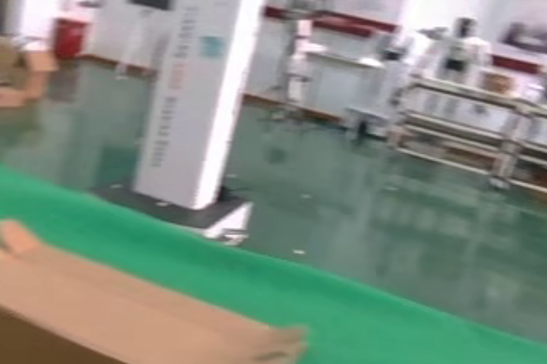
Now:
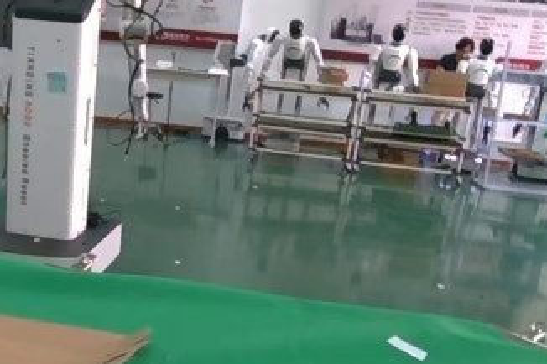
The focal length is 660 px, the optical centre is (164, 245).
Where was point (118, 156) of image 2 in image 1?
[254, 134]
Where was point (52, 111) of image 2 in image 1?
[201, 76]
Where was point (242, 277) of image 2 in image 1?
[363, 280]
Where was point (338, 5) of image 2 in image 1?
[516, 8]
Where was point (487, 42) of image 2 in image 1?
out of view
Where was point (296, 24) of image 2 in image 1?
[464, 23]
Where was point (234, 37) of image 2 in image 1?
[394, 29]
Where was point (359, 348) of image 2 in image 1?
out of view
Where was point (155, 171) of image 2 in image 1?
[286, 156]
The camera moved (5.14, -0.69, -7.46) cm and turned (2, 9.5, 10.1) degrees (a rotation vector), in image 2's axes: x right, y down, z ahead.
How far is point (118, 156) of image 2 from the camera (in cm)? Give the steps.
Match in image 1: (254, 134)
Lens distortion: small
Without the rotation = (254, 134) rotated by (-2, -9.5, -10.1) degrees = (126, 154)
Shift in x = 126 − 118 = 8 px, too small to triangulate
Depth by eye ≈ 568.6 cm
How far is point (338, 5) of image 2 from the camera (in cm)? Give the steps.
Match in image 1: (516, 8)
Lens distortion: small
Without the rotation = (516, 8) rotated by (-2, -9.5, -10.1) degrees = (343, 4)
Shift in x = 343 − 338 = 5 px, too small to triangulate
Depth by eye ≈ 632.8 cm
